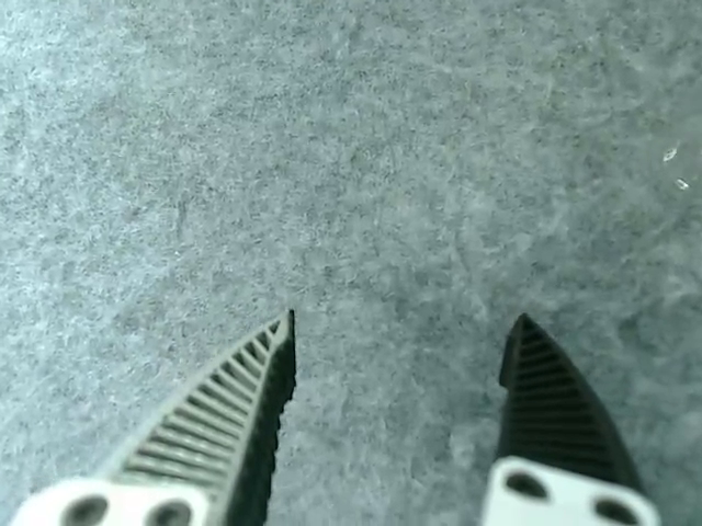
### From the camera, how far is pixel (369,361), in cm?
18.5 centimetres

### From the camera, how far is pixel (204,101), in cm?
21.7 centimetres

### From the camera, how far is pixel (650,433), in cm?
16.7 centimetres

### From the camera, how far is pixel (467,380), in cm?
17.8 centimetres

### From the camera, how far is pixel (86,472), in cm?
18.8 centimetres

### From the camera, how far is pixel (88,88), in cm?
22.6 centimetres

